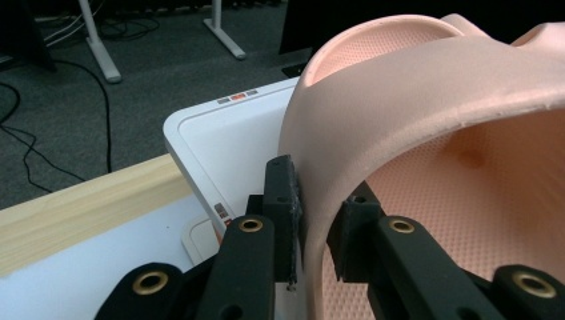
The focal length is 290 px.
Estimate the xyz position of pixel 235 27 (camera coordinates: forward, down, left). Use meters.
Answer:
(2.095, -0.962, 0.335)

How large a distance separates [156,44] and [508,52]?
1.994m

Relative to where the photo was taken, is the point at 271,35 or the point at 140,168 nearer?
the point at 140,168

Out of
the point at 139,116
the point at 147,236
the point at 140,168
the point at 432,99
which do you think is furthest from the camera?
the point at 139,116

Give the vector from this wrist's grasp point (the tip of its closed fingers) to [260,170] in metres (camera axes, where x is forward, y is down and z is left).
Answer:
(0.077, 0.000, 0.024)

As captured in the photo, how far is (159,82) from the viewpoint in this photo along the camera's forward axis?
60.45 inches

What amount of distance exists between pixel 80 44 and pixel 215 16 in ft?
2.689

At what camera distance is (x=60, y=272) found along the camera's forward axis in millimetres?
280

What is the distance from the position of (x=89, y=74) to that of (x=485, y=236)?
70.17 inches

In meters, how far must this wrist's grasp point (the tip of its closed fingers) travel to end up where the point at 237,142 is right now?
0.101

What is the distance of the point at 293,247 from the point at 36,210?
38.4cm

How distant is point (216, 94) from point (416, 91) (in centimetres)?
156.9

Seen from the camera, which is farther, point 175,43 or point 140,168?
point 175,43

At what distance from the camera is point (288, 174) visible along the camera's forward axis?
0.091 metres

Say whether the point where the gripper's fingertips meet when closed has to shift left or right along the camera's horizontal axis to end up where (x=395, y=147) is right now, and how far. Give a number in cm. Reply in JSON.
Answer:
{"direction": "right", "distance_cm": 1.7}

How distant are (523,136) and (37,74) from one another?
1.871 meters

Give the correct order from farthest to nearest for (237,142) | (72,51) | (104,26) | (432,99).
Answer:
(104,26) > (72,51) > (237,142) > (432,99)

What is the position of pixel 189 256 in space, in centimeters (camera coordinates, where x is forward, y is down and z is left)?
(30.4, 10.3, 9.6)

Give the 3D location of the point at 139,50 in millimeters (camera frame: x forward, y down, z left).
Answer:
(1693, -646, 838)

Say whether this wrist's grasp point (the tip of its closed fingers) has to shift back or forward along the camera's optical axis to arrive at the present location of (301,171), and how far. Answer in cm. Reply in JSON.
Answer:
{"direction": "back", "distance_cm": 1.9}

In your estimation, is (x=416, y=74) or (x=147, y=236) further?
(x=147, y=236)

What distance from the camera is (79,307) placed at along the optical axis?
265 mm

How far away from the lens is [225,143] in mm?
199

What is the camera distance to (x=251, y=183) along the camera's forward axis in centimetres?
18.1

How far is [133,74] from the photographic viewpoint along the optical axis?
1.540 meters

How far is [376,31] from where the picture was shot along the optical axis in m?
0.146

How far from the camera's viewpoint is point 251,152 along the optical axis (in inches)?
7.79
